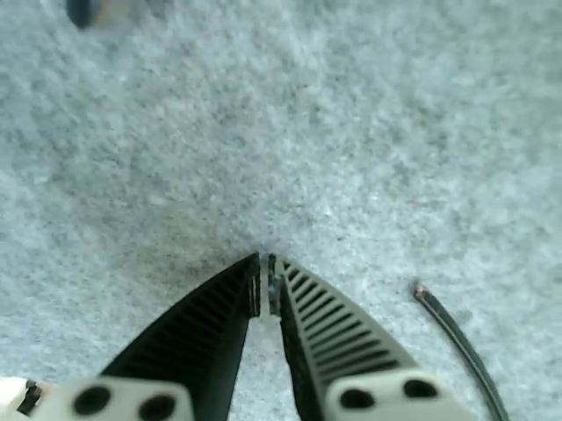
Between point (463, 69) and point (293, 283), the one lying at greater depth is point (293, 283).
